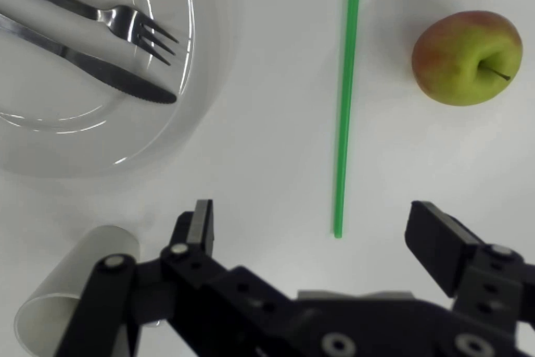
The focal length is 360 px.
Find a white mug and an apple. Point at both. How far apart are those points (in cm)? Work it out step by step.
White mug: at (77, 270), depth ≈ 29.4 cm
Apple: at (467, 60), depth ≈ 23.9 cm
Difference across the image ≈ 32.6 cm
Depth difference = 29.4 - 23.9 = 5.5 cm
Total distance = sqrt(difference across the image^2 + depth difference^2) = sqrt(32.6^2 + 5.5^2) = 33.1 cm
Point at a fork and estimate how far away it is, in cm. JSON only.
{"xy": [124, 23], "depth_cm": 26.5}
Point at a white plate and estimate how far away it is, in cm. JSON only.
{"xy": [41, 161], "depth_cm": 31.2}
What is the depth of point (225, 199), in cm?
35.5
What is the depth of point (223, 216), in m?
0.36
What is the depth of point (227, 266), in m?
0.39
